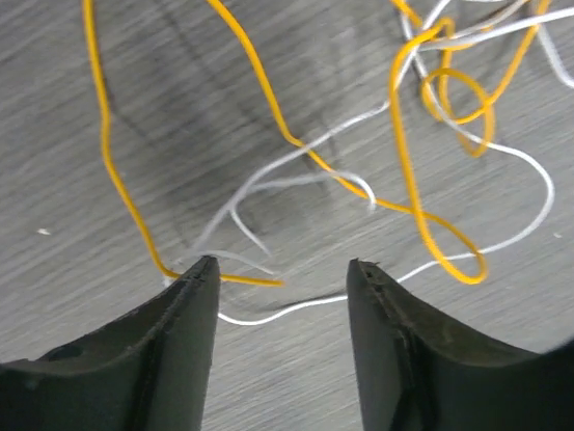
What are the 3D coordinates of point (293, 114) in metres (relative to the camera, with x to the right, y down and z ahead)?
(0.002, -0.033, 0.148)

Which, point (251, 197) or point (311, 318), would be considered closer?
point (251, 197)

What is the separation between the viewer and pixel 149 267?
17.3cm

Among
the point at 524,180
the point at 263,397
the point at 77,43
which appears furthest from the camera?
the point at 263,397

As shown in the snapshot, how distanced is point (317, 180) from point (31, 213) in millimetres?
99

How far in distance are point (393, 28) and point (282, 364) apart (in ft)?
0.507

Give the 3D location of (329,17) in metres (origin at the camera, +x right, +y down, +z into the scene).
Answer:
(0.013, -0.060, 0.133)

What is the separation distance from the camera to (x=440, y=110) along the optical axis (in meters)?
0.155

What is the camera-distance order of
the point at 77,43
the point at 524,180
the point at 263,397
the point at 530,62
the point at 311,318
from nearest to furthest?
the point at 77,43
the point at 530,62
the point at 524,180
the point at 311,318
the point at 263,397

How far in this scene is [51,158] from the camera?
14.4cm

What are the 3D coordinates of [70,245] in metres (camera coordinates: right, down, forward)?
(-0.078, 0.011, 0.163)

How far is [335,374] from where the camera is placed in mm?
226

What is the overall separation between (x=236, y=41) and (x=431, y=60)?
0.064 meters

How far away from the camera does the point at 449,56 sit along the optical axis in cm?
14.5

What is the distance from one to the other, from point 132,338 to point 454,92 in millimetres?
128

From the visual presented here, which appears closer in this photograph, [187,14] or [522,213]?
[187,14]

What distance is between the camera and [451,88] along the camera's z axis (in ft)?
0.497

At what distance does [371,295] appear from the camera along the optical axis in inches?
4.19

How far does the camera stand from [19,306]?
17.4 centimetres

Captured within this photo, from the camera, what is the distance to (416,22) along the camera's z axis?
0.138m

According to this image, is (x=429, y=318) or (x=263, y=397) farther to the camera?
(x=263, y=397)

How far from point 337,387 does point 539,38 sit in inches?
7.12
